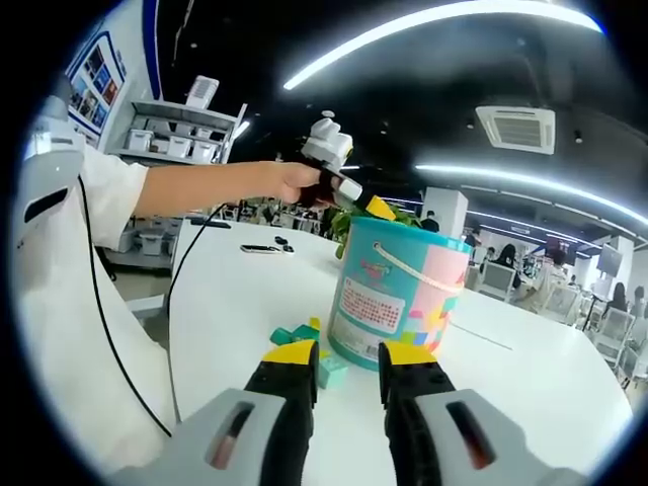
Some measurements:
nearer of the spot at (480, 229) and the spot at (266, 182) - The spot at (266, 182).
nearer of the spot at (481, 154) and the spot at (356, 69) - The spot at (356, 69).
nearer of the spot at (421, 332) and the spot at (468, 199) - The spot at (421, 332).
